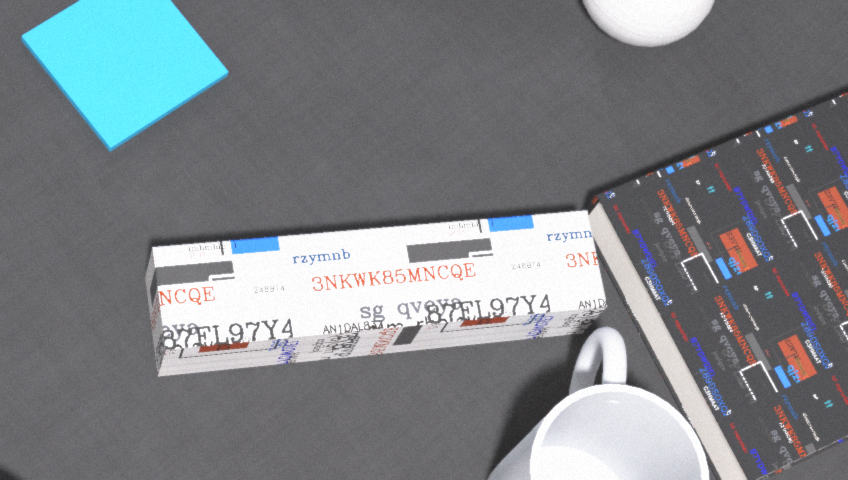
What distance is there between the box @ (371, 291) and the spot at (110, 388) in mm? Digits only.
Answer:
120
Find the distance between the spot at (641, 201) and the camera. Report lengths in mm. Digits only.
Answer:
908
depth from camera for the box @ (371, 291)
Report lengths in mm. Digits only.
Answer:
854
